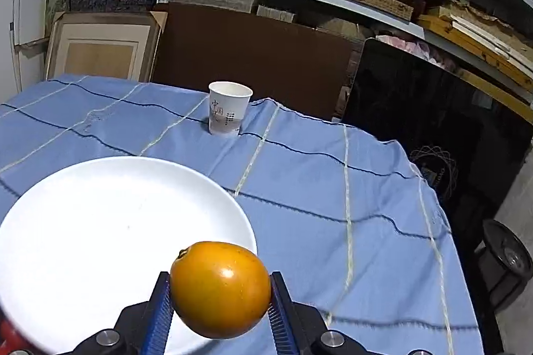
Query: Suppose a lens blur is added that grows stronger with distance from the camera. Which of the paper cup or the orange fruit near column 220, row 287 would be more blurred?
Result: the paper cup
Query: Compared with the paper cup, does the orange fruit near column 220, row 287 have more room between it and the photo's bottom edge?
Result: no
